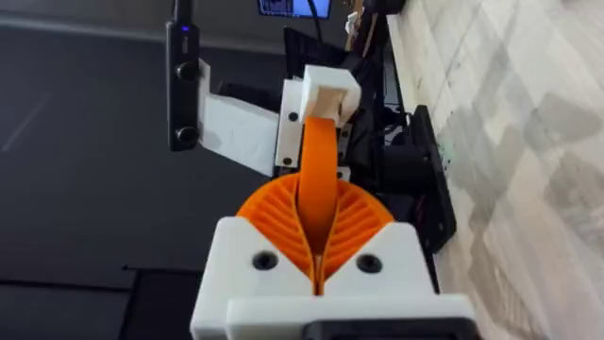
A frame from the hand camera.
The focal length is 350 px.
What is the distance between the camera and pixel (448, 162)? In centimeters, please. About 41.0 cm
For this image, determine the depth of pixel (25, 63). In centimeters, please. About 323.4 cm
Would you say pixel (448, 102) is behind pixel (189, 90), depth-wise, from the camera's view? Yep
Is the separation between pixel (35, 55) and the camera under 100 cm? Nope
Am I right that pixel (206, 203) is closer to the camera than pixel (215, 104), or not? Nope
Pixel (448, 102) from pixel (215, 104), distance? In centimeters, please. About 28.1 cm
